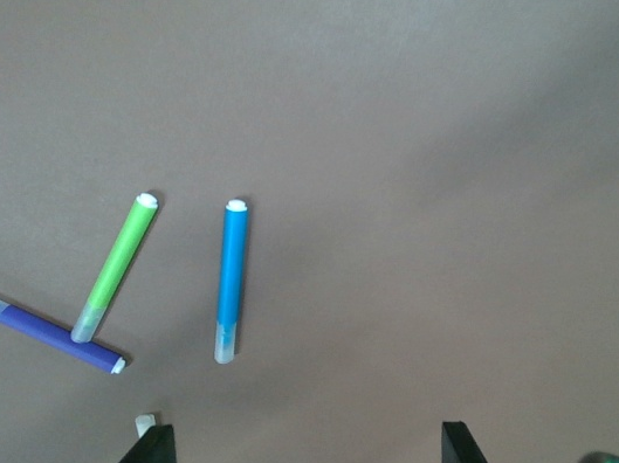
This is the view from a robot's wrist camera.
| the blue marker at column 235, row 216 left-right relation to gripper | Left |
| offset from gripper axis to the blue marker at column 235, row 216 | 6.1 cm left, then 7.6 cm up |
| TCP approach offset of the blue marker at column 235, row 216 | 17.1 cm |
